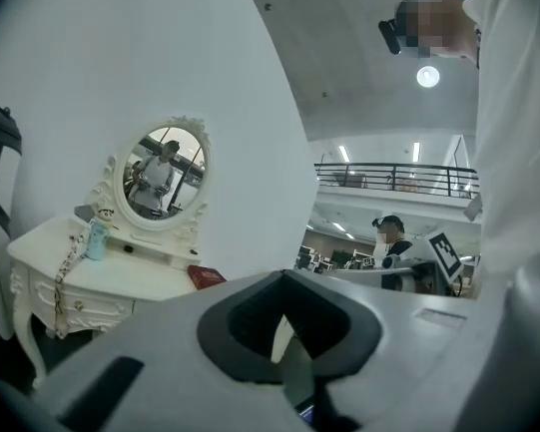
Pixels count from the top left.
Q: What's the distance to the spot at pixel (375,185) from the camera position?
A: 326.4 centimetres.
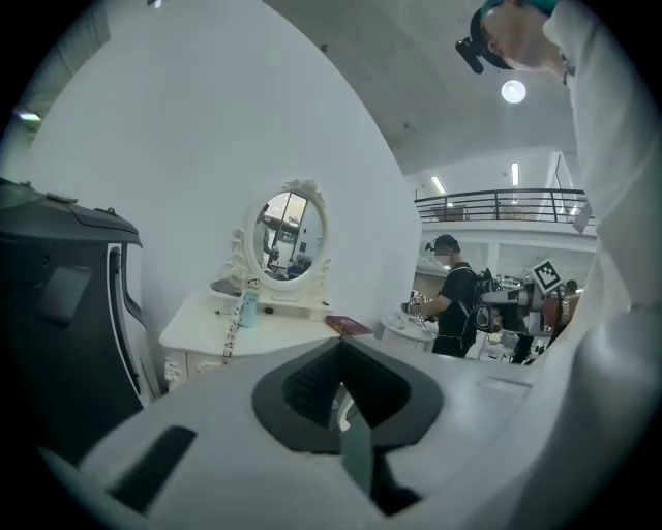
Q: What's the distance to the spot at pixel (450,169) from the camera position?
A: 386.0 centimetres.
